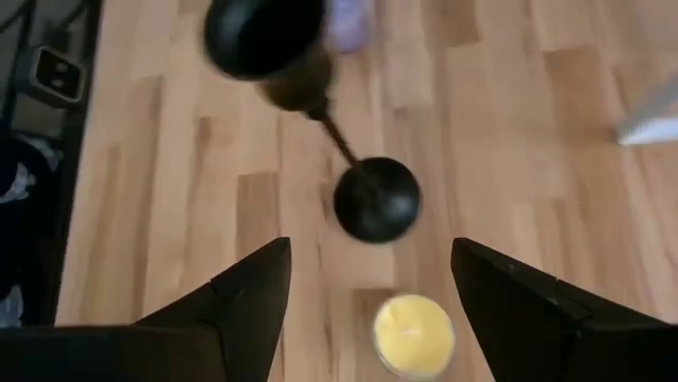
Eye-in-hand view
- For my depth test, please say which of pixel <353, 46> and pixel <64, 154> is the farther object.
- pixel <64, 154>
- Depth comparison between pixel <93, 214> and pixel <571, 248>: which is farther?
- pixel <93, 214>
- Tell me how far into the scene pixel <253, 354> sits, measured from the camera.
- 73 mm
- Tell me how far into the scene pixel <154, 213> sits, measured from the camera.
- 320 mm
